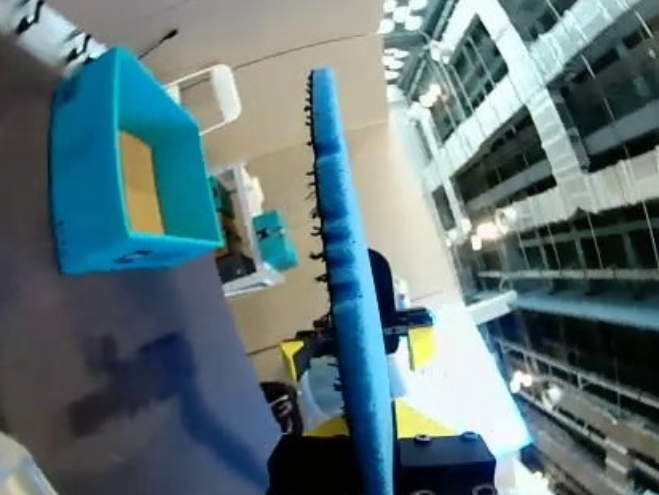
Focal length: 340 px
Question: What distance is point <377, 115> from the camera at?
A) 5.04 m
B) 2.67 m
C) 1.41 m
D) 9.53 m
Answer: B

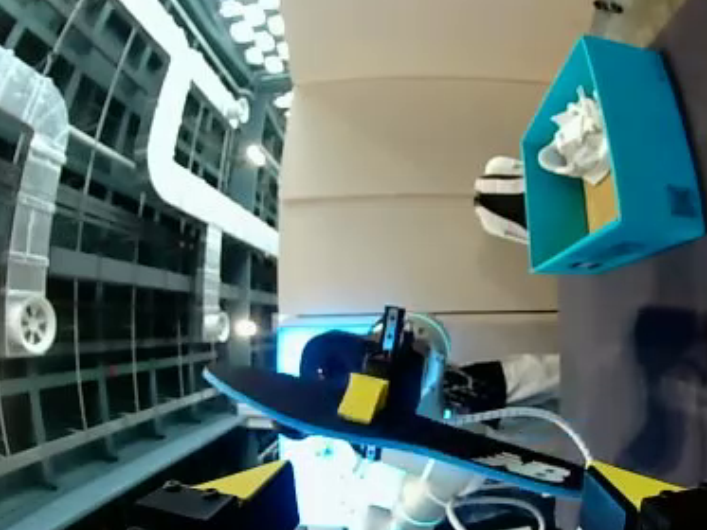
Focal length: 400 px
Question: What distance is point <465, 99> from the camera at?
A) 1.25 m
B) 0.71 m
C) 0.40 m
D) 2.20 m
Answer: D

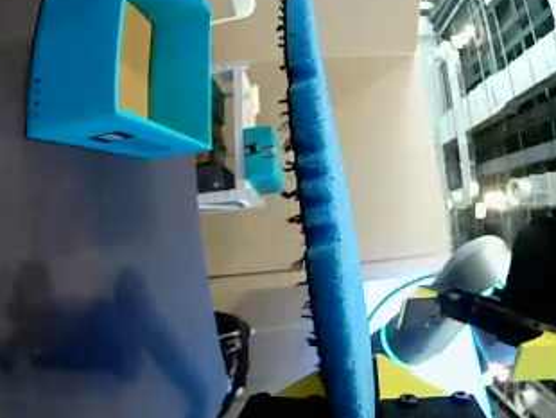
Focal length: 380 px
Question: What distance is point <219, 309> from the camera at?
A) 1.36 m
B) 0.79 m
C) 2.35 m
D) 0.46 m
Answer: C

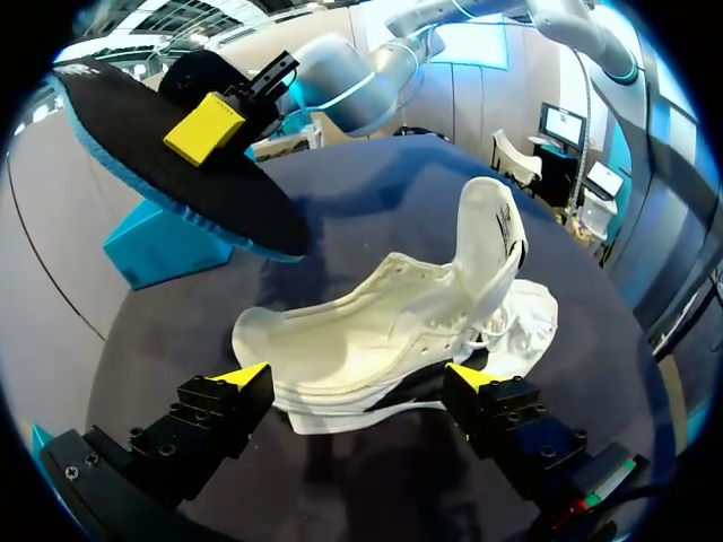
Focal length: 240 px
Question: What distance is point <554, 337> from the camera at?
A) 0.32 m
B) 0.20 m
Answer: B

